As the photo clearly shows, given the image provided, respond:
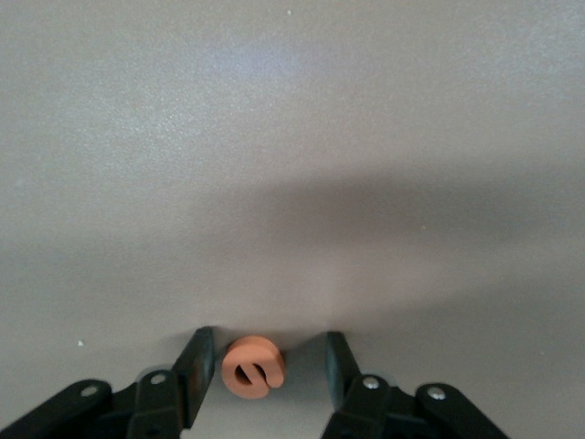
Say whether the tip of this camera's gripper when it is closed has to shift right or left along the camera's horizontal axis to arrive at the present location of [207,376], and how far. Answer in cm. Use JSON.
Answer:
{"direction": "left", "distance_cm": 2.6}

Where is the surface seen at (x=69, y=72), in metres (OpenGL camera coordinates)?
(-0.089, 0.059, -0.139)

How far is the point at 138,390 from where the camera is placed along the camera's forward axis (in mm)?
109

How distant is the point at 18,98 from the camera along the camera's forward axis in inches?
5.59

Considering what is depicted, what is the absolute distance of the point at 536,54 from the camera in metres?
0.129

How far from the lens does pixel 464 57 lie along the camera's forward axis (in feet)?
0.428

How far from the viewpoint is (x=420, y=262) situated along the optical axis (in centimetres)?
14.4

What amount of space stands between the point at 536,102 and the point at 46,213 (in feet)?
0.662

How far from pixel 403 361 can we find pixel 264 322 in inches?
2.46

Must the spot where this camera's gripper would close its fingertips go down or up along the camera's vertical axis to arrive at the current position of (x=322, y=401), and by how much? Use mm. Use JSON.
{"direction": "down", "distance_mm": 22}

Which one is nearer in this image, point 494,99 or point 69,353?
point 494,99

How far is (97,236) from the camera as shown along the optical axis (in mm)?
150

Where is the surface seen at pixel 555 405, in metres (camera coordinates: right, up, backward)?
(0.113, -0.080, -0.152)

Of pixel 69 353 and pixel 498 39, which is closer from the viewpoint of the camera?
pixel 498 39

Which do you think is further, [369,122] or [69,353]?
[69,353]

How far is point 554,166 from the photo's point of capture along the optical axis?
5.32 inches

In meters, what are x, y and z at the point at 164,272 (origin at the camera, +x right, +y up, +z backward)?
(-0.056, -0.022, -0.151)

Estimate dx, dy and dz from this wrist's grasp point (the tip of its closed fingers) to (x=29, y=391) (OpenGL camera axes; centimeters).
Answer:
(-11.4, -2.1, -0.1)

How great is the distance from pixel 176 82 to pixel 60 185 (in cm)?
6.6

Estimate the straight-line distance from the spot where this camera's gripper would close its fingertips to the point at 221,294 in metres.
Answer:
0.037

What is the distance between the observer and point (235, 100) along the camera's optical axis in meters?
0.137

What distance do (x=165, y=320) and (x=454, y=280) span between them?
0.125 metres

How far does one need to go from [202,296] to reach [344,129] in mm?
91

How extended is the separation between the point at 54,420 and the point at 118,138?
0.100 meters

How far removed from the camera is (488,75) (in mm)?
131
